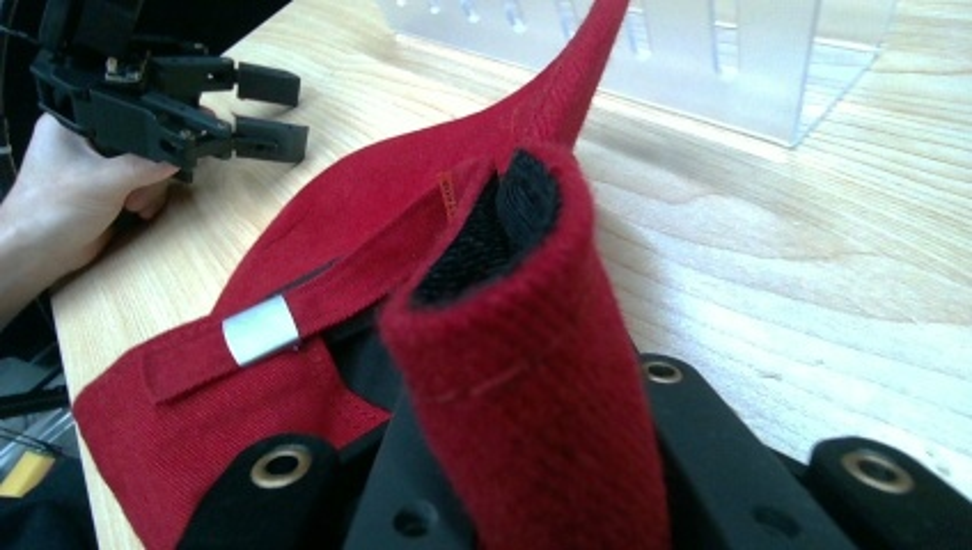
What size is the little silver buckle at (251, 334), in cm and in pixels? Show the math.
Actual span ≈ 2.8 cm
Edge pixels: (228, 347), (291, 315)
Apparent span = √((291 − 228)² + (347 − 315)²) = 71 px
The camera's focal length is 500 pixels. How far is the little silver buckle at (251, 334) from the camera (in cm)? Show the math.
Depth = focal length × actual span / apparent span = 500 × 2.8 / 71 = 19.7 cm
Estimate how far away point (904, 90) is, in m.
0.193
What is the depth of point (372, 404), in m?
0.189
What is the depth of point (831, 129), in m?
0.195
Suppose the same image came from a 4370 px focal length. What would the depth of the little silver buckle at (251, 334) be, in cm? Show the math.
Depth = focal length × actual span / apparent span = 4370 × 2.8 / 71 = 172.3 cm
